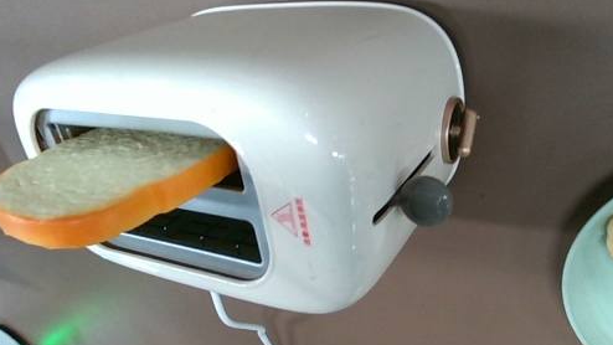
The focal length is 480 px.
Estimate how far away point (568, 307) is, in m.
0.33
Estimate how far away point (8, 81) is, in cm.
51.7
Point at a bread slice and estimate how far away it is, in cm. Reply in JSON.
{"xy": [99, 184], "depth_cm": 20.3}
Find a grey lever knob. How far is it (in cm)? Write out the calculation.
Position in the image: (425, 199)
Endpoints: (407, 182), (444, 218)
Size in the image = √((444 − 407)² + (218 − 182)²) = 52 px
Physical size ≈ 2.3 cm
Depth = focal length × physical size ÷ size in the image = 480 × 2.3 ÷ 52 = 21.2 cm
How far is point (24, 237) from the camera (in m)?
0.19
